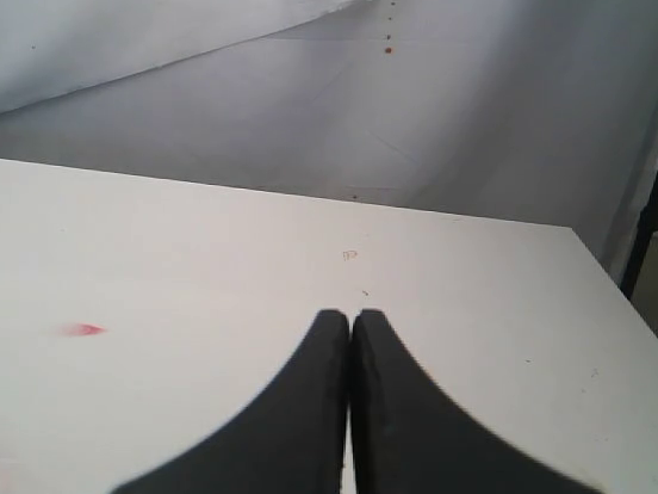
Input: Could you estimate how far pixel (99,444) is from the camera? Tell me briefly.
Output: The range from the camera to pixel (99,444) is 36.4 centimeters.
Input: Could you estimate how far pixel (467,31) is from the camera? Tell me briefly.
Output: The range from the camera to pixel (467,31) is 89.6 centimeters.
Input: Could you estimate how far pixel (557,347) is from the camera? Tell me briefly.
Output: The range from the camera to pixel (557,347) is 51.0 centimeters.
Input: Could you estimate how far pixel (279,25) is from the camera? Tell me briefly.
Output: The range from the camera to pixel (279,25) is 89.1 centimeters.
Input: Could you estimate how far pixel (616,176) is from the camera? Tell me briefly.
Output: The range from the camera to pixel (616,176) is 100.3 centimeters.
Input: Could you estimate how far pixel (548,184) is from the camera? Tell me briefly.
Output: The range from the camera to pixel (548,184) is 101.3 centimeters.
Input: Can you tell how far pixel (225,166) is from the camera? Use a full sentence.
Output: As far as I can tell, pixel (225,166) is 100.5 centimeters from the camera.
